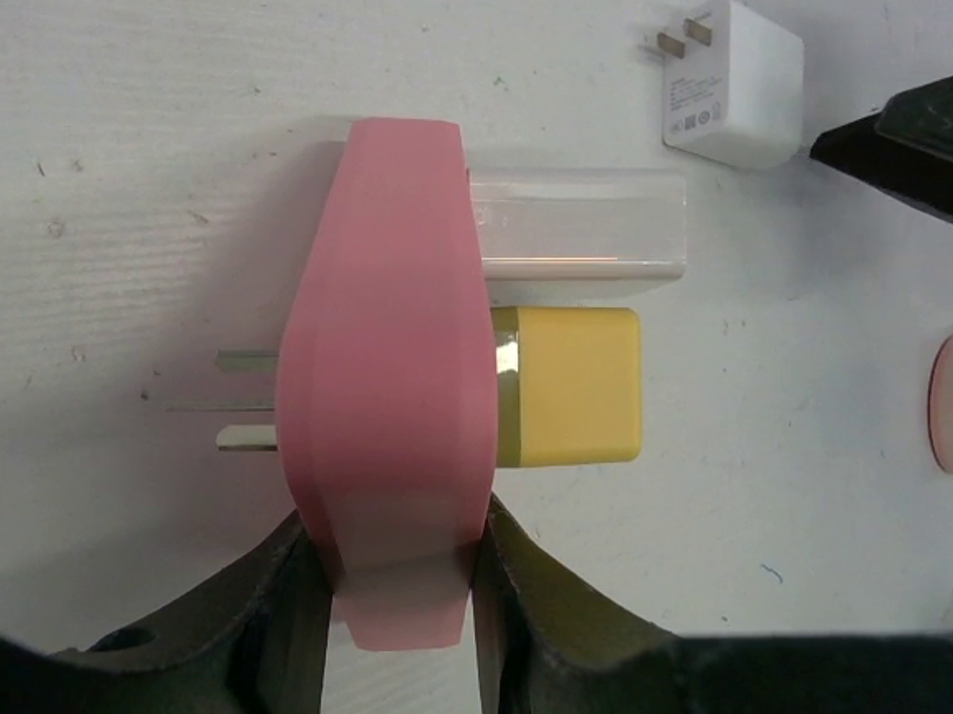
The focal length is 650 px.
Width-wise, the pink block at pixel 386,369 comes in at 3 centimeters.
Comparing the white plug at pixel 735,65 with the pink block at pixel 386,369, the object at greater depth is the white plug.
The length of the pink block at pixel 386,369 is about 14 centimeters.
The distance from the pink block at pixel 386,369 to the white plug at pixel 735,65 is 24 centimeters.
